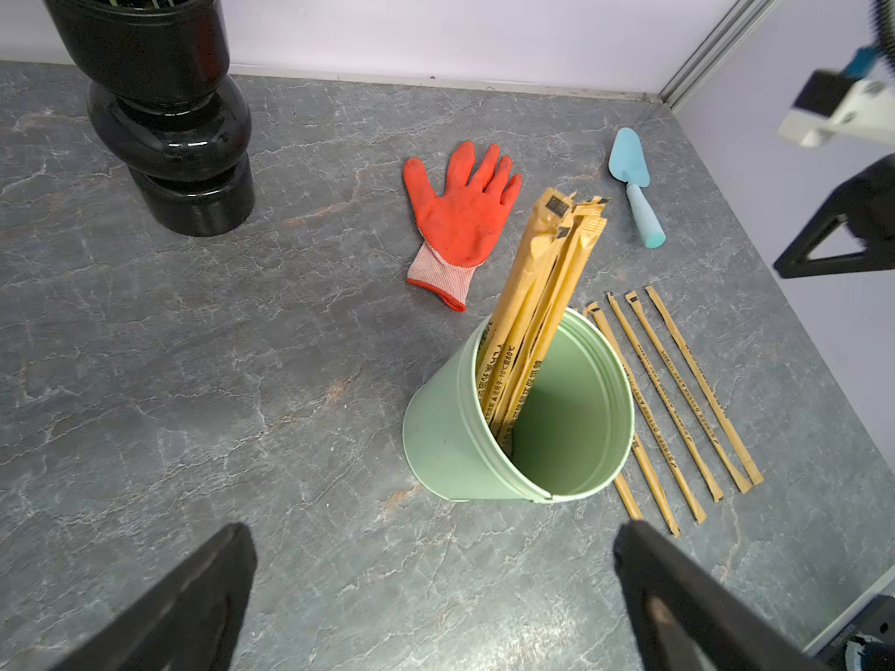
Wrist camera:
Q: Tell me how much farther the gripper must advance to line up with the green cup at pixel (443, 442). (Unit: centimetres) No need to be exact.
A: 12 centimetres
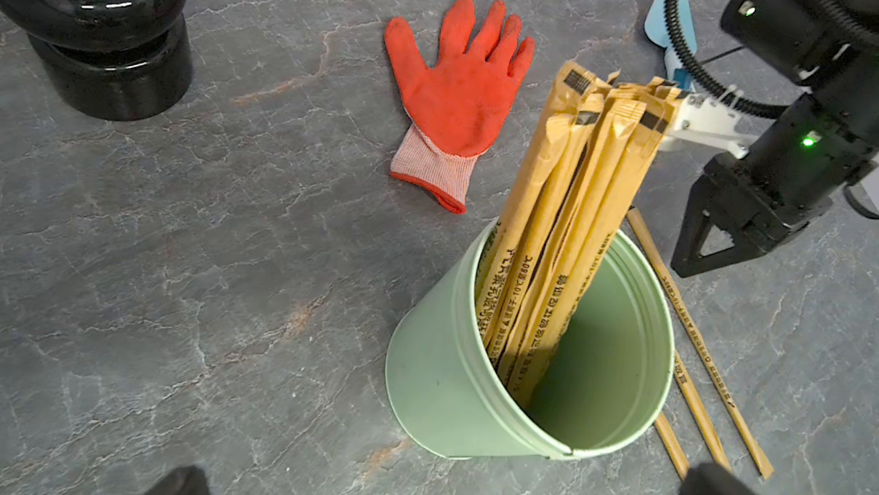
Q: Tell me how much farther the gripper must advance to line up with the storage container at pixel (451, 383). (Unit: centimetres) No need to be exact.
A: 10 centimetres
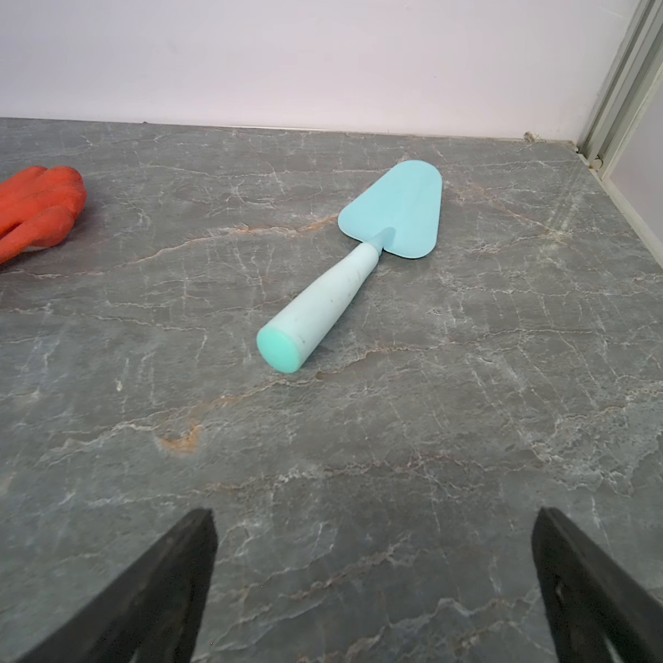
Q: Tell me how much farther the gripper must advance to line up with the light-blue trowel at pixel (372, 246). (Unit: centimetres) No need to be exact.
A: 18 centimetres
